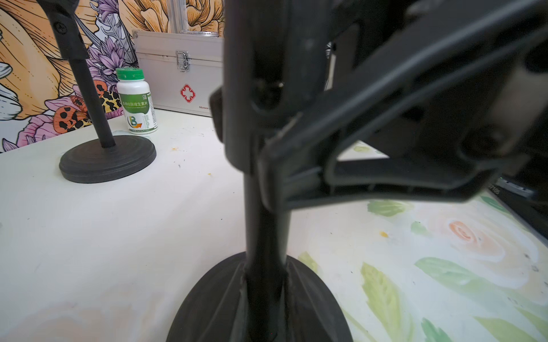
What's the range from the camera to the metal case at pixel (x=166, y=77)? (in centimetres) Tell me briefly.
Depth: 47.1 centimetres.
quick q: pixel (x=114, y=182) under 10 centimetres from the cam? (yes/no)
no
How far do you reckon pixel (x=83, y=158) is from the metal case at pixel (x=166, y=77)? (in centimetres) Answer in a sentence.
It comes to 28.3 centimetres.
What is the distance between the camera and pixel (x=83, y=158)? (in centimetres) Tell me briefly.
26.5 centimetres, roughly.
